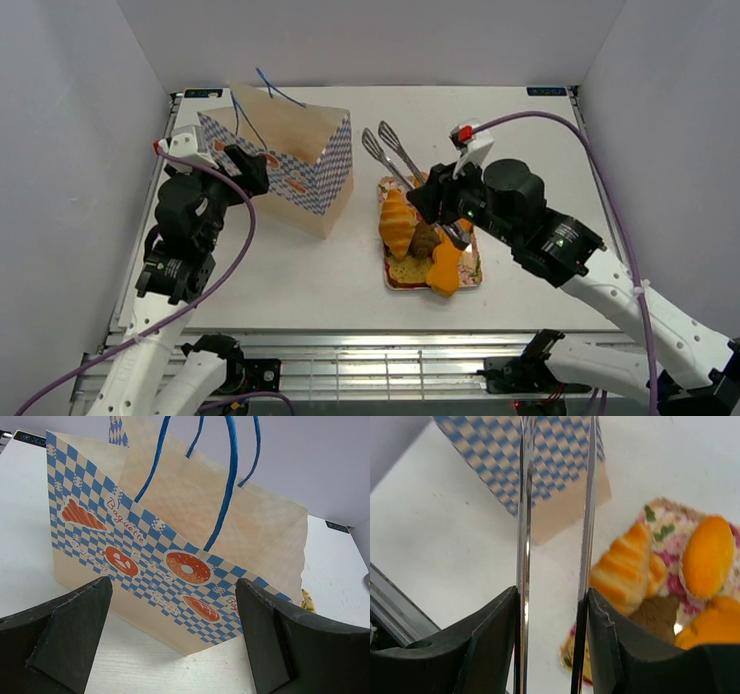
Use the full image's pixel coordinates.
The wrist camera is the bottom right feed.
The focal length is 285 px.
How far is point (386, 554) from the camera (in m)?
0.574
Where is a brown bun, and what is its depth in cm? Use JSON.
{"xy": [656, 616], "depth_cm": 34.7}
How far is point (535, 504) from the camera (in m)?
0.385
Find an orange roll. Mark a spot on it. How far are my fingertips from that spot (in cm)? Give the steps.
Where the fingertips would meet: at (552, 595), depth ≈ 14.9 cm
Orange roll: at (707, 555), depth ≈ 35.2 cm
Ahead = object depth − fingertip depth = 35.2 − 14.9 = 20.3 cm
Right of the fingertips ≈ 18.5 cm
Down from the fingertips ≈ -2.6 cm
Straight-line distance = √(ahead² + right² + down²) = √(20.3² + 18.5² + (-2.6)²) = 27.6 cm
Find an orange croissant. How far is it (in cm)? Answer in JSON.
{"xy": [625, 570], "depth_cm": 33.4}
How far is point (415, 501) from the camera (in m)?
0.602
